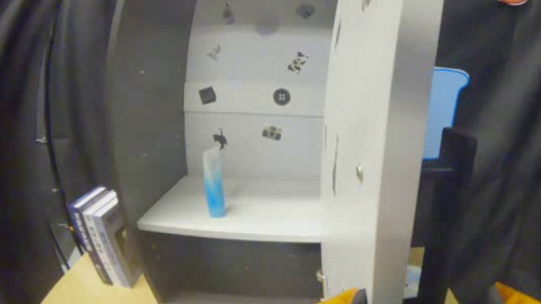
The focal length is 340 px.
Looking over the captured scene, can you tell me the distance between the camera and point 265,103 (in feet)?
2.434

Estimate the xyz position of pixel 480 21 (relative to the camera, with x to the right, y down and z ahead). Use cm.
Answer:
(49.2, -40.1, 67.5)

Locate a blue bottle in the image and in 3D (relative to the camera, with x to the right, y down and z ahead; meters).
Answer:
(214, 183), at (-0.100, 0.058, 0.578)

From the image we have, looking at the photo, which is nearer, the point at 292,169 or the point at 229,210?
the point at 229,210

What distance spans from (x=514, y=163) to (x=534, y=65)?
0.342m

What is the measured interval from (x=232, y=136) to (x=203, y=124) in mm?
78

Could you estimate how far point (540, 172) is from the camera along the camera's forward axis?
2.411 feet

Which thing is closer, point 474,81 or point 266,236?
point 266,236

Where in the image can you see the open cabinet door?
(383, 117)

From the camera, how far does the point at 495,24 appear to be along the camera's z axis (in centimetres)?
67.0

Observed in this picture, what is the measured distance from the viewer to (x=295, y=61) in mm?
715

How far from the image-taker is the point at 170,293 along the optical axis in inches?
24.42

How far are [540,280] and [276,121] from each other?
0.919m

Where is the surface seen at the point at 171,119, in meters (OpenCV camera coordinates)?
(-0.221, -0.076, 0.706)

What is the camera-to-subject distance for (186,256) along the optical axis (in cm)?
74.6

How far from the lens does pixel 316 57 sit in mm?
706

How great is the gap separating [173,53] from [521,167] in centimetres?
97.6

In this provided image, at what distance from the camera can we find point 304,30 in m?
0.698
